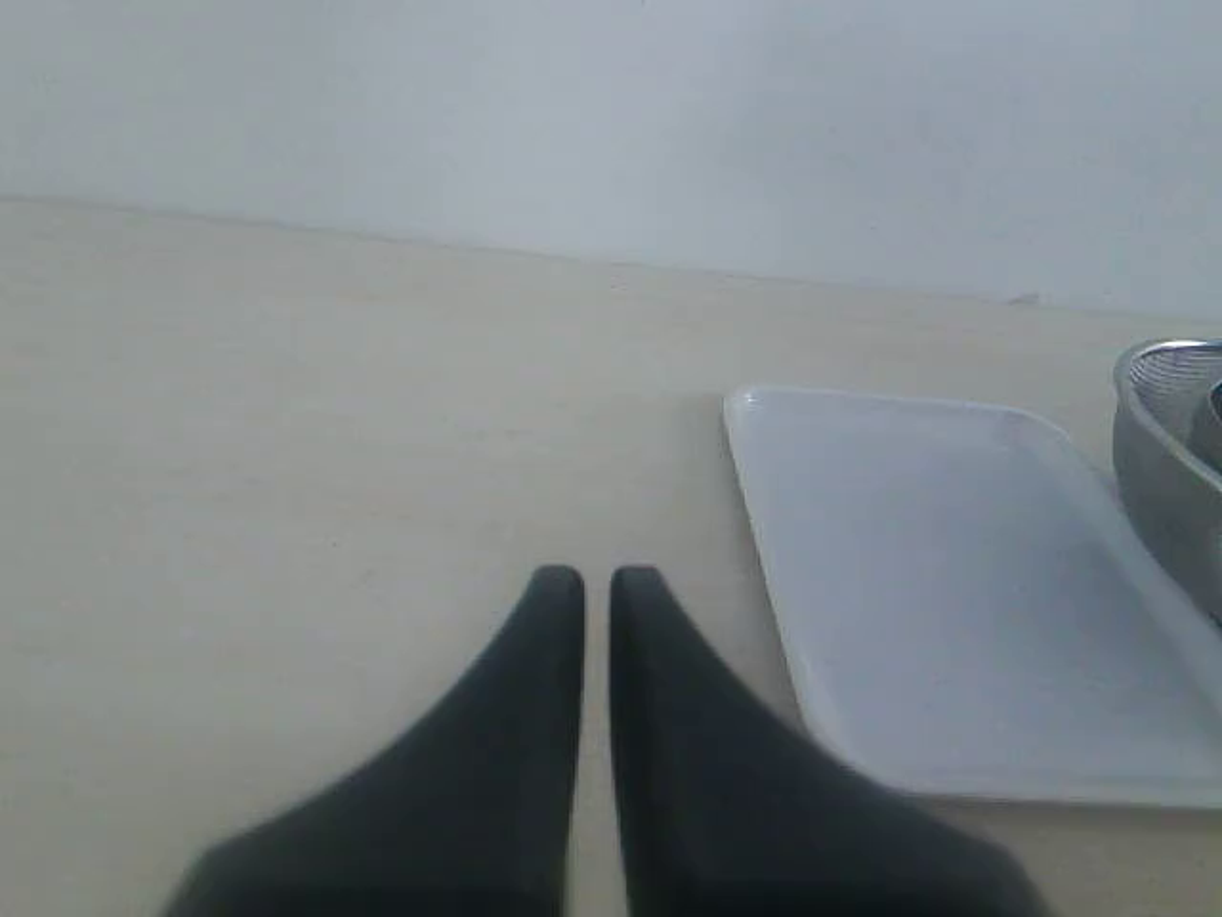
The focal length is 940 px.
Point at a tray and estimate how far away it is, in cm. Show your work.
Position in the image: (955, 593)
Edge pixels: (765, 588), (1198, 608)
Size in pixels = sqrt((1198 - 765)^2 + (608 - 588)^2) = 433 px
Physical size ≈ 19.9 cm
Depth = focal length * physical size / size in pixels = 940 * 19.9 / 433 = 43.2 cm
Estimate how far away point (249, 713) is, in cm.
30.8
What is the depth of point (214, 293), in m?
0.546
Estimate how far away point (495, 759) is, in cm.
7.1
